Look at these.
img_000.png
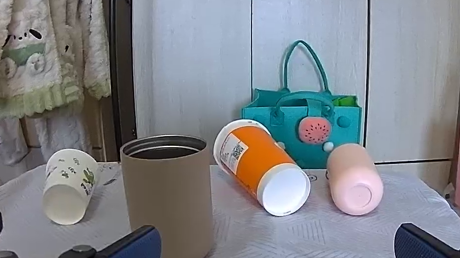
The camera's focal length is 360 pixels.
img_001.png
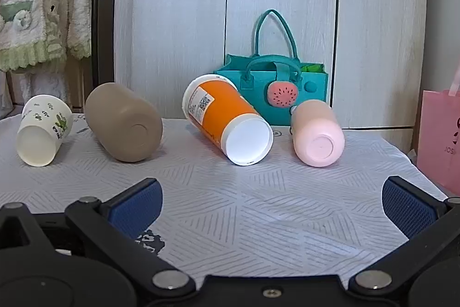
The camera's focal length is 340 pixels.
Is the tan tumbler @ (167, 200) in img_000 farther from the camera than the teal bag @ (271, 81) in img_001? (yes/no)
no
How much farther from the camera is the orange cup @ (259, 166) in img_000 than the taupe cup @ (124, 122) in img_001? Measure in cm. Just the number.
5.8
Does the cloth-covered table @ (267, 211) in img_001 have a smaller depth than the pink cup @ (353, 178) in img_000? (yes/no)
yes
